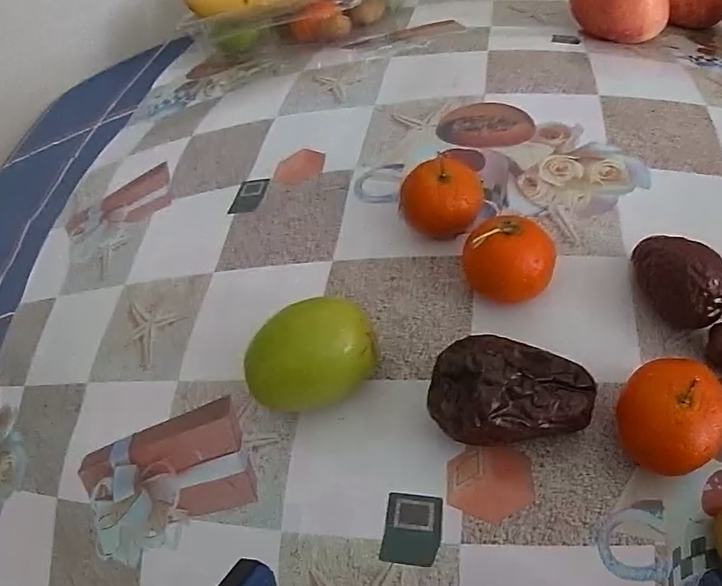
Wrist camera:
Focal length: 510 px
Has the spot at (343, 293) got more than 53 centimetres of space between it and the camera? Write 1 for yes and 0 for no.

0

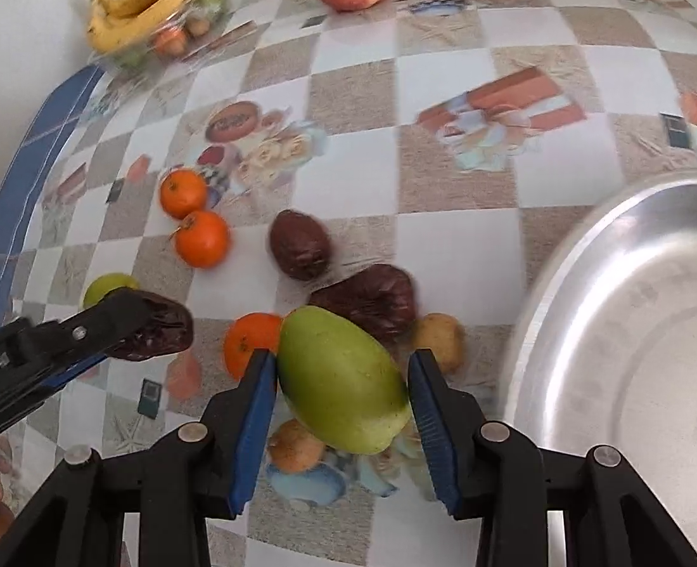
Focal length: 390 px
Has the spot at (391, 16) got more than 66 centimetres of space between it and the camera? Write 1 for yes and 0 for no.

0

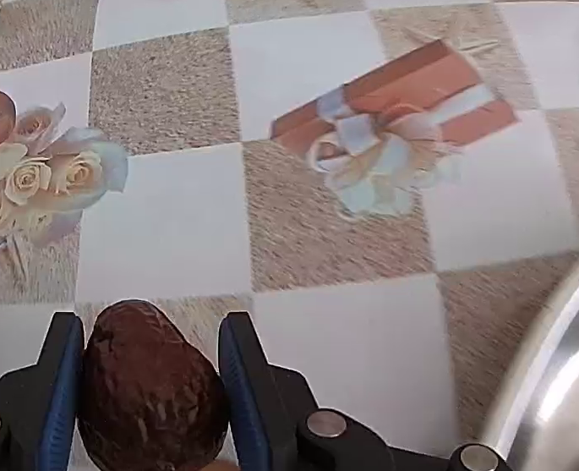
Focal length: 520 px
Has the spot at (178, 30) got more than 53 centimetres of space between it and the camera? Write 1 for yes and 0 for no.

0

